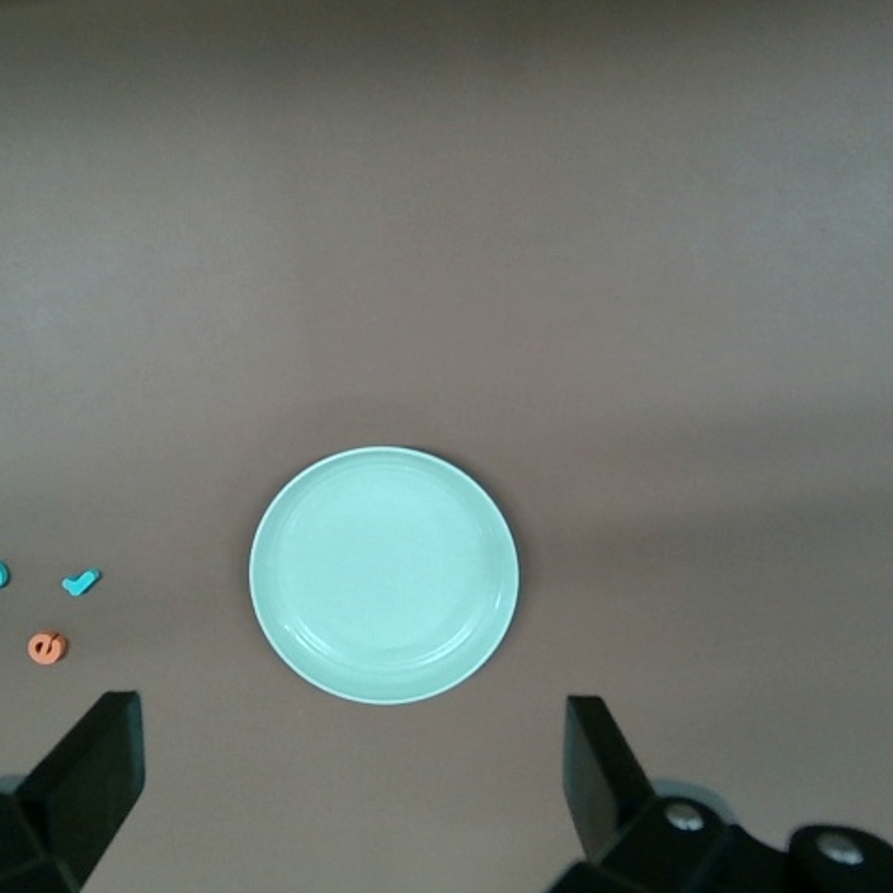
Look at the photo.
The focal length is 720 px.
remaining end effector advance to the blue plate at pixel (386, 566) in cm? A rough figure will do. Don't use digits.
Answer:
Thirty-eight centimetres
